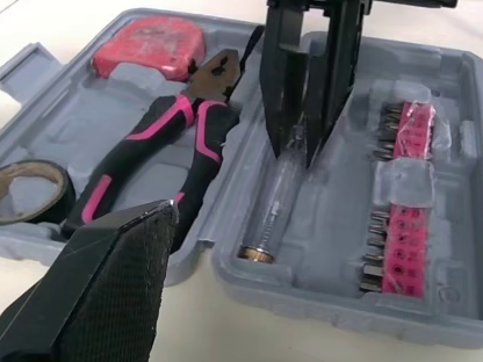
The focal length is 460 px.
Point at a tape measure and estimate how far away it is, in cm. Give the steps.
Location: (151, 44)
Edge pixels: (102, 45), (205, 50)
Apparent size = √((205 - 102)² + (50 - 45)²) = 103 px
Actual size ≈ 6.4 cm
Depth = focal length × actual size / apparent size = 460 × 6.4 / 103 = 28.6 cm
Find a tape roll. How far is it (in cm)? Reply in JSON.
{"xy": [20, 216], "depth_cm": 20.5}
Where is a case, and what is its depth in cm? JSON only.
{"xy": [460, 203], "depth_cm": 22.1}
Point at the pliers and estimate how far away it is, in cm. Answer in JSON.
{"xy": [158, 140], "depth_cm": 23.8}
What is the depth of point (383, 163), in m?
0.229
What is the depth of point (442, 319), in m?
0.168
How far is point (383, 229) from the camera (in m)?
0.202
